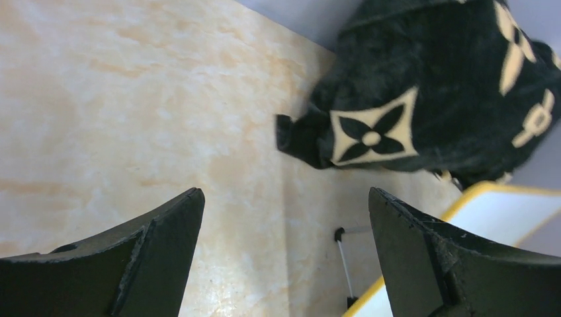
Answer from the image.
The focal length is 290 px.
What distance is the point at (472,115) from the camera at (inches)?

Its depth is about 16.1 inches.

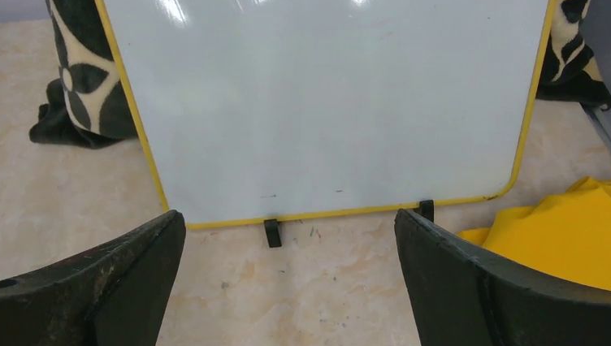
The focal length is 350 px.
What distance is the point at (197,83) from the camera at (inches)?

Its depth is about 11.3 inches.

